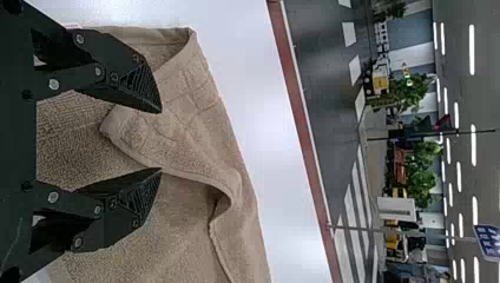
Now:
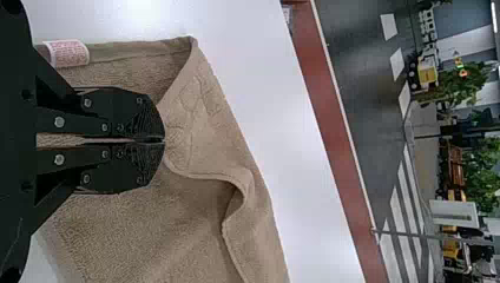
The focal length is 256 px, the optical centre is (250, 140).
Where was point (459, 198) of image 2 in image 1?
[401, 195]
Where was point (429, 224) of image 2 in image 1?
[376, 219]
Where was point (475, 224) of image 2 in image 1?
[413, 218]
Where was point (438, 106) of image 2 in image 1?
[387, 112]
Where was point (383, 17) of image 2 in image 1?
[345, 24]
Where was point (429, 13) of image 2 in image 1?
[383, 26]
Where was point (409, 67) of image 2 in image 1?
[365, 74]
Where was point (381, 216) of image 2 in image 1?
[336, 212]
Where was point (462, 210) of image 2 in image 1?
[403, 206]
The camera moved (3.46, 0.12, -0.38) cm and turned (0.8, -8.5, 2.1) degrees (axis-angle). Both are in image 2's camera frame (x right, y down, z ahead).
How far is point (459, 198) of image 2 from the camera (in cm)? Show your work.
In image 1: (401, 195)
Lens distortion: small
With the camera's turn undone = (401, 195) rotated by (-0.8, 8.5, -2.1) degrees = (460, 198)
Shift in x = 460 - 459 = 1 px, too small to triangulate
Depth ≈ 756.8 cm
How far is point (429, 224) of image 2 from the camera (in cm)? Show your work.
In image 1: (376, 219)
Lens distortion: small
With the camera's turn undone = (376, 219) rotated by (-0.8, 8.5, -2.1) degrees = (431, 225)
Shift in x = 431 - 429 = 2 px, too small to triangulate
Depth ≈ 627.6 cm
